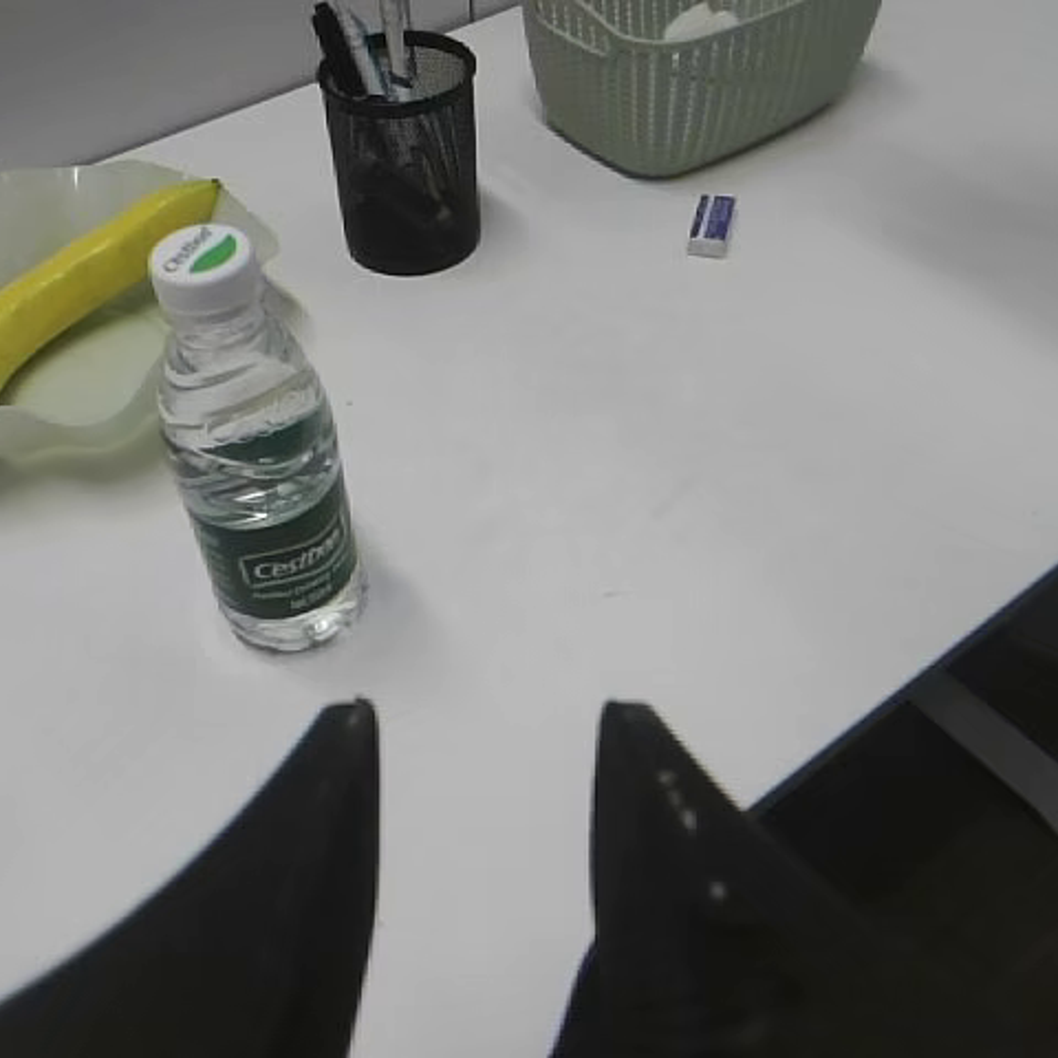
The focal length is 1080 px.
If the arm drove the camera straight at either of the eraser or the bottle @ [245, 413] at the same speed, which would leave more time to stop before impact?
the eraser
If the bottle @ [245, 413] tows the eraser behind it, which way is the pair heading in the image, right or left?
left
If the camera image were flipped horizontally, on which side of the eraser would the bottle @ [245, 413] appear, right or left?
right
